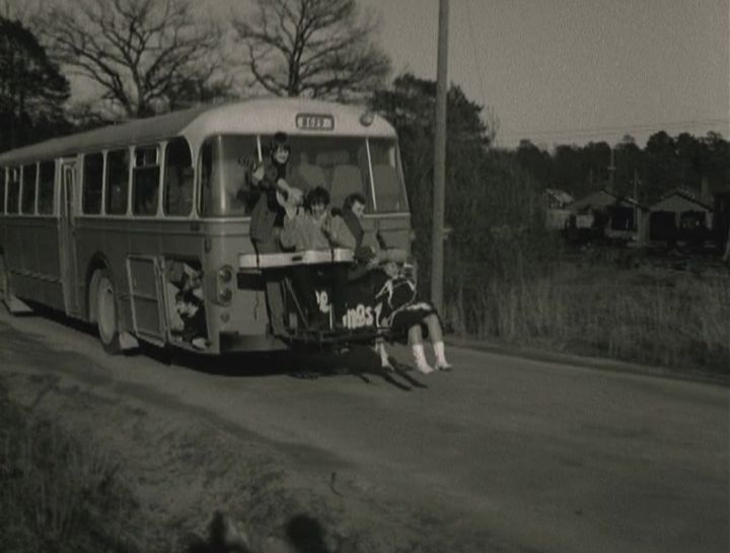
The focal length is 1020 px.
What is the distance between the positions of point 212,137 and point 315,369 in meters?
3.07

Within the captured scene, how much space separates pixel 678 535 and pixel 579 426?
2.86m

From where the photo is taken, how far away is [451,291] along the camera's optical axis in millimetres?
17859

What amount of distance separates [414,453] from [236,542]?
2.56m

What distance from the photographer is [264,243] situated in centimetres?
1041

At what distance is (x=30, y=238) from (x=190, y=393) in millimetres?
7136

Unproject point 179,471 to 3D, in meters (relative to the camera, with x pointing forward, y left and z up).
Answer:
(7.23, 1.31, -1.38)

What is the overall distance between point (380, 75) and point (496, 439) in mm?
61812

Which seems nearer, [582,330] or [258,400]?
[258,400]

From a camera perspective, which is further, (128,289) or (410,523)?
(128,289)

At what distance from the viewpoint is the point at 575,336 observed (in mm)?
14336

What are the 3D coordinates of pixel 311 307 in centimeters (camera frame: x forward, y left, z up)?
(1016, 53, -31)

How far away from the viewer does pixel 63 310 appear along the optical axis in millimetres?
15062

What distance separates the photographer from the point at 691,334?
13.8 meters

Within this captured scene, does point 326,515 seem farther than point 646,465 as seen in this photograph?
No

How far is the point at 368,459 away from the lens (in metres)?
7.56

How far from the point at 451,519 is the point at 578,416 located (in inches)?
131

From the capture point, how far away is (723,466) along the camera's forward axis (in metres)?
7.30

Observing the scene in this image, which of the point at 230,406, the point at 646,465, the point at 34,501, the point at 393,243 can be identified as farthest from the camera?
the point at 393,243

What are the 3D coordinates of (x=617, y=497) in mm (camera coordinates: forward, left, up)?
(6488, -1606, -1404)

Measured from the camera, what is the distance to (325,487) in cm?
667

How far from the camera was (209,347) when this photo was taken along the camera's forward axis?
10.7 m

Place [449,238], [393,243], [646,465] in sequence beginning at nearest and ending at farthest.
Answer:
1. [646,465]
2. [393,243]
3. [449,238]
